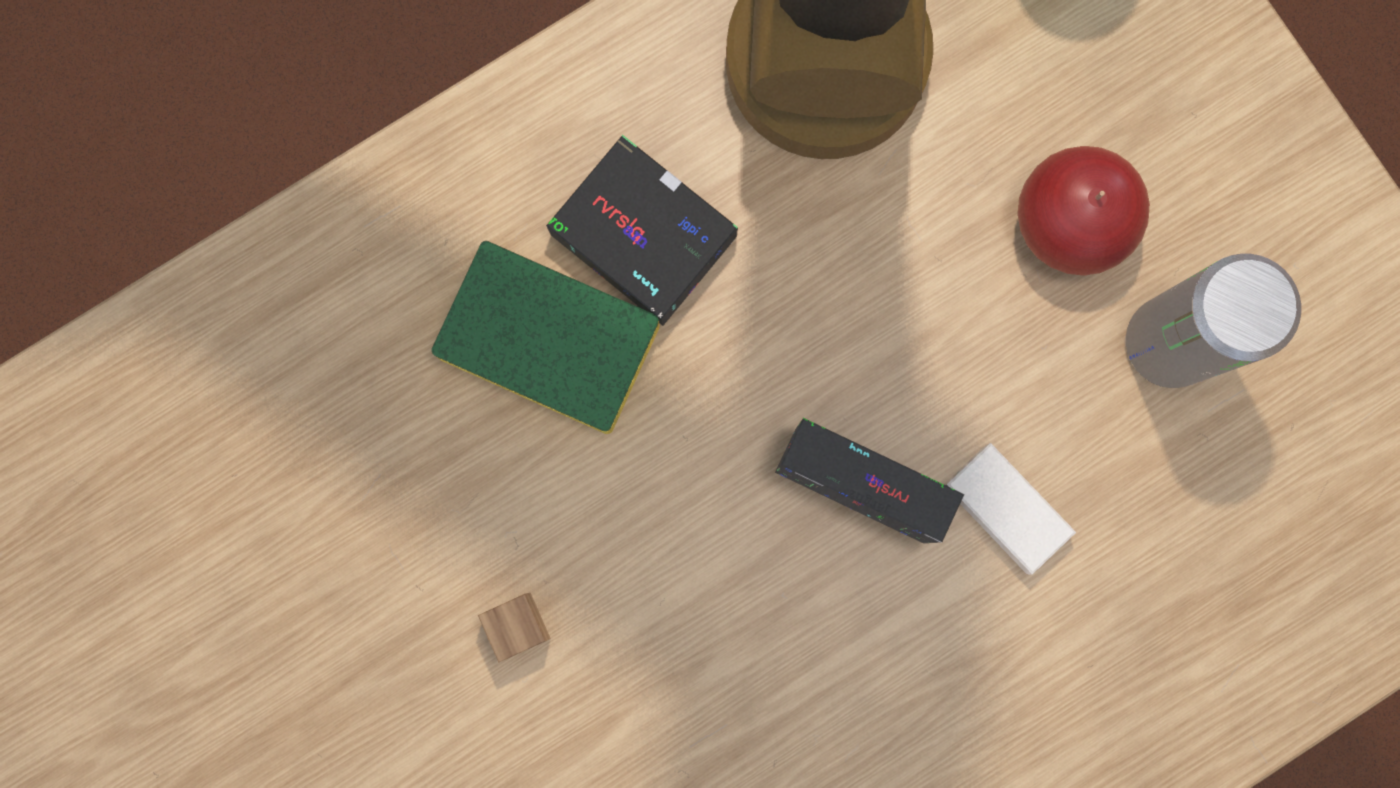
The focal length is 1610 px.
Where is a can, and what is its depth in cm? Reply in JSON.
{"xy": [1214, 322], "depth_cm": 77.8}
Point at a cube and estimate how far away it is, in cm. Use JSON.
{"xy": [514, 627], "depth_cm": 86.9}
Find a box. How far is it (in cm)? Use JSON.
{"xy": [869, 483], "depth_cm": 83.1}
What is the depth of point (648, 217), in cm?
89.1
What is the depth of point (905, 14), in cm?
79.8
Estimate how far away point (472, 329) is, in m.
0.89
